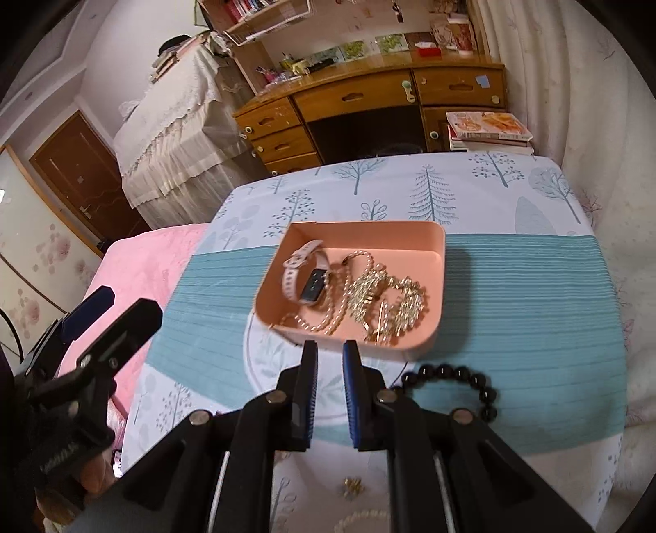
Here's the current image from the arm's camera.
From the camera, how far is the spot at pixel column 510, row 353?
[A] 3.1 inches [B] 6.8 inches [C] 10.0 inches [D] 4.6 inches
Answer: B
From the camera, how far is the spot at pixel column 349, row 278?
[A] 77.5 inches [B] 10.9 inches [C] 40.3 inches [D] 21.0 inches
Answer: B
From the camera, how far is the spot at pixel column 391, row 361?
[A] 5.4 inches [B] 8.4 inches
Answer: B
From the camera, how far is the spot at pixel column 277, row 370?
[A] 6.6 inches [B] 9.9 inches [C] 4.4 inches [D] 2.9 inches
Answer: B
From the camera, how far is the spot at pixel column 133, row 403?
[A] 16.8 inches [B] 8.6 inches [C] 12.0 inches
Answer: C
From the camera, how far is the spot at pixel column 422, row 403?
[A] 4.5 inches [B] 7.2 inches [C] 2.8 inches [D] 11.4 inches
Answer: B
